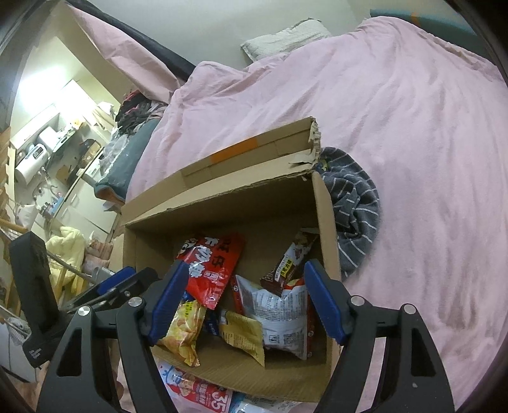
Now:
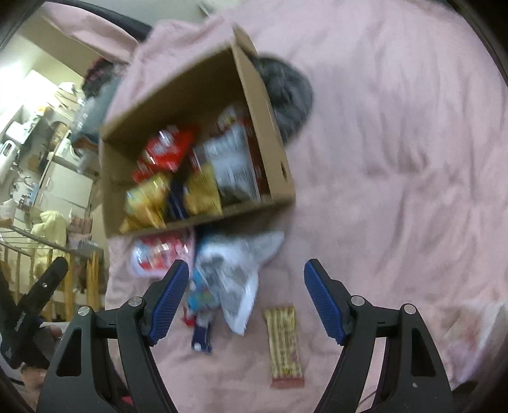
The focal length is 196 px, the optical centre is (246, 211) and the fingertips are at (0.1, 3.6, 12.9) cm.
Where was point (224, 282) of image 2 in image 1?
out of view
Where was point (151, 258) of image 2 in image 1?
[181, 387]
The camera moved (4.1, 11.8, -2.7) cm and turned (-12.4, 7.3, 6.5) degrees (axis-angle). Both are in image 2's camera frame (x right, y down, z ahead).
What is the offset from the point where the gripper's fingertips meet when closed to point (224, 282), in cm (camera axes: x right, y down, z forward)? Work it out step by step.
Match in image 1: out of view, so can't triangulate
Estimated depth ≈ 16.7 cm
Right of the camera ≈ -1.9 cm
Down from the camera ≈ 6.4 cm
Offset = (right, down, depth) - fingertips = (-1.9, 6.4, 16.7) - (0.1, 3.6, 12.9) = (-2.0, 2.8, 3.8) cm
Would closing now pinch that exact spot? no
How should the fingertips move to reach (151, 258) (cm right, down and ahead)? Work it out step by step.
Match in image 1: (181, 387)
Lens distortion: too large to triangulate
Estimated depth ≈ 20.4 cm
Right of the camera ≈ -11.0 cm
Down from the camera ≈ 5.5 cm
Offset = (right, down, depth) - fingertips = (-11.0, 5.5, 20.4) - (0.1, 3.6, 12.9) = (-11.1, 1.9, 7.5) cm
Would closing now pinch that exact spot? no
